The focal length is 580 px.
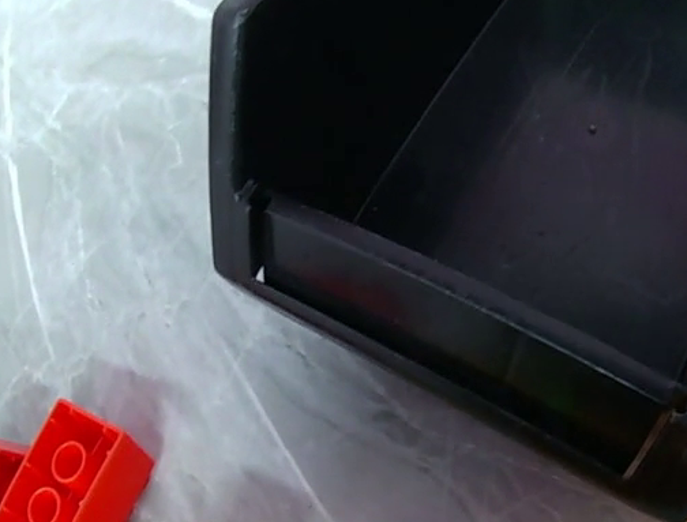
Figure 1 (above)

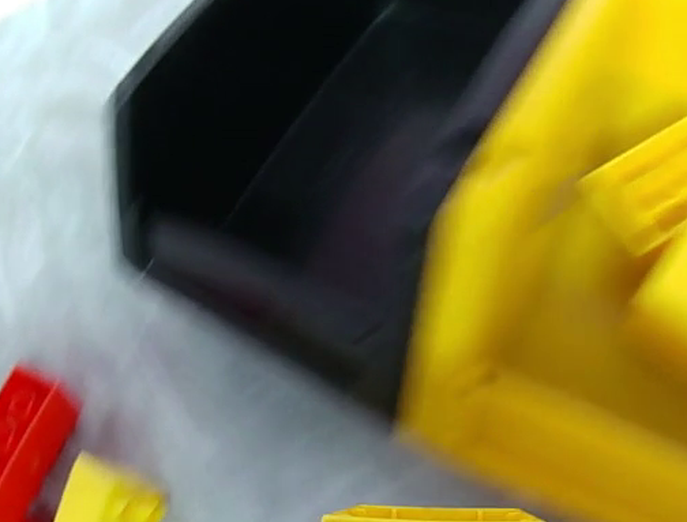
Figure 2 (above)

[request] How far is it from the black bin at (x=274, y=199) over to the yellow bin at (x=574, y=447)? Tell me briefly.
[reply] Best guess: 14.9 cm.
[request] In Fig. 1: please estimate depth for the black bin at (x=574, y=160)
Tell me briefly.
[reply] Around 15.0 cm.
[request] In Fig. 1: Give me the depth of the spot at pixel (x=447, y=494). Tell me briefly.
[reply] Around 12.9 cm.
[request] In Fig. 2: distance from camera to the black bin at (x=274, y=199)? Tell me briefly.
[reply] About 22.5 cm.
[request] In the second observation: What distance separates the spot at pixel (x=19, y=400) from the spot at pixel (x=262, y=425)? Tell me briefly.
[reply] About 10.5 cm.
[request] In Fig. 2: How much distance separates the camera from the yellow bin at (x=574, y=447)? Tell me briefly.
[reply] The yellow bin at (x=574, y=447) sits about 11.9 cm away.
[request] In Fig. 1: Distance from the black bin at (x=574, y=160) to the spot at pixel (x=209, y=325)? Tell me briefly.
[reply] Approximately 11.7 cm.
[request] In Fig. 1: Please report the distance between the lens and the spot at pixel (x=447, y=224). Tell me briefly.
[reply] Roughly 15.5 cm from the viewpoint.
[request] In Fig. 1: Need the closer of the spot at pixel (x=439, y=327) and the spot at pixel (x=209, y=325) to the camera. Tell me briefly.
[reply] Should be the spot at pixel (x=439, y=327).
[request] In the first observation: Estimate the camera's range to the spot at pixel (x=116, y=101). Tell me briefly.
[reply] The spot at pixel (x=116, y=101) sits about 23.6 cm away.
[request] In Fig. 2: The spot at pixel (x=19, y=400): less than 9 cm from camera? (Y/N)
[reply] N
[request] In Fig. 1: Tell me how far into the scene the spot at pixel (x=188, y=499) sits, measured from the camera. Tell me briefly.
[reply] 15.1 cm from the camera.
